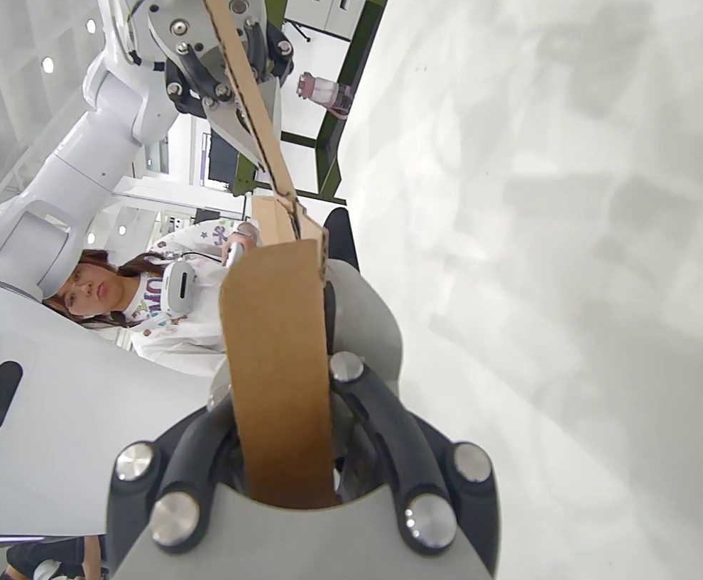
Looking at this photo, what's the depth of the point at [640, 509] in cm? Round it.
It's roughly 16 centimetres from the lens.

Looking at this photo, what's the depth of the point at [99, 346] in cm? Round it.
It's roughly 39 centimetres from the lens.

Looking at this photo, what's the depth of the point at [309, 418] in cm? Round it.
It's roughly 8 centimetres from the lens.

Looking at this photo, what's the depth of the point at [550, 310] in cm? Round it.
It's roughly 22 centimetres from the lens.

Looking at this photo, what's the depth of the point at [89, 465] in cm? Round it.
It's roughly 33 centimetres from the lens.

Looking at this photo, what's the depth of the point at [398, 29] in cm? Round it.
It's roughly 45 centimetres from the lens.

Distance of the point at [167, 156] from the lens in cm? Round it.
Roughly 514 centimetres from the viewpoint.

